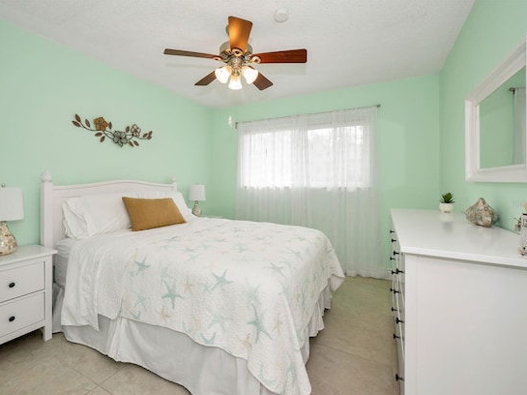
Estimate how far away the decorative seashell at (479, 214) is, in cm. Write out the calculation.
Edge pixels: (471, 204), (491, 226)
True size ≈ 17.4 cm
Size in the image = √((491 − 471)² + (226 − 204)²) = 30 px
Focal length ≈ 250 px
Depth = focal length × true size ÷ size in the image = 250 × 17.4 ÷ 30 = 145.0 cm
